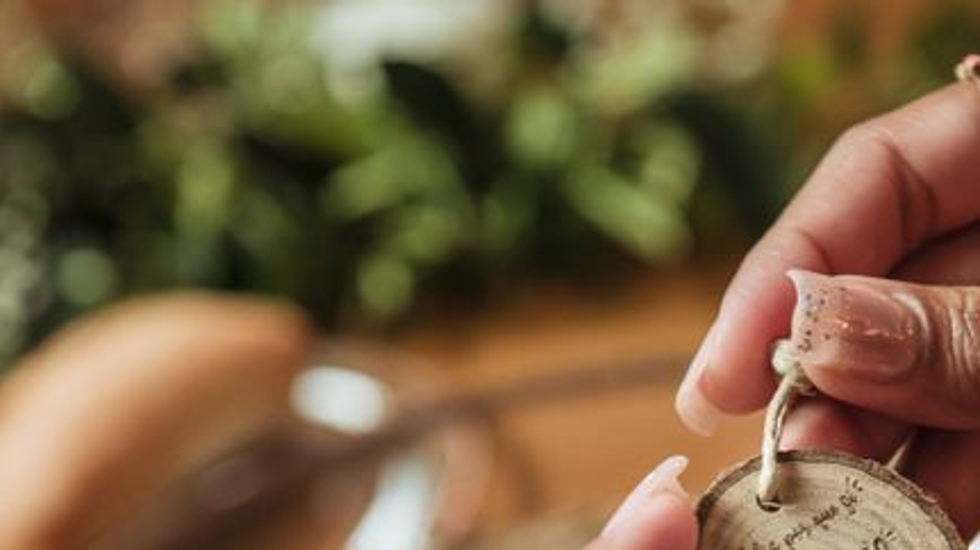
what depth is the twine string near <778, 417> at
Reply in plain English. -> It's roughly 33.2 centimetres from the lens.
